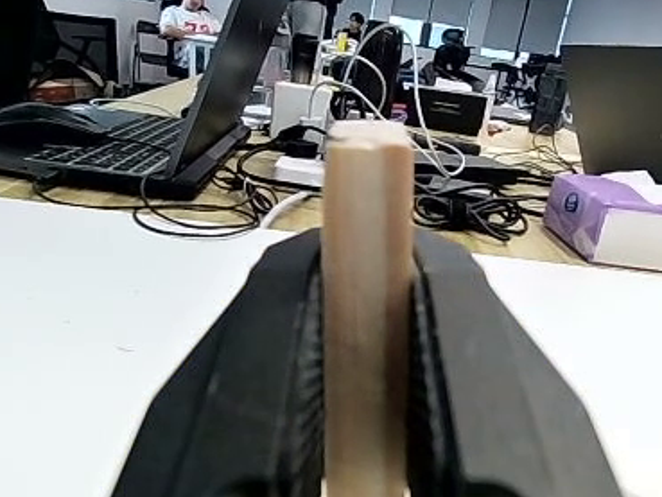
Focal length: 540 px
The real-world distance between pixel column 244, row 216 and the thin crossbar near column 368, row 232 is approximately 18 inches.
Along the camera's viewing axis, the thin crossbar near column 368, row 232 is 3 inches out.
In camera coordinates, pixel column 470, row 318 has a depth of 3 inches.
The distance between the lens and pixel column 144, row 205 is 20 inches.
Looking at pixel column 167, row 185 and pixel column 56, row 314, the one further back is pixel column 167, row 185.
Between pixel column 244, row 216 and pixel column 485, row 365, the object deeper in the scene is pixel column 244, row 216.
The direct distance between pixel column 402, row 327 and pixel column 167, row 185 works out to 19 inches.
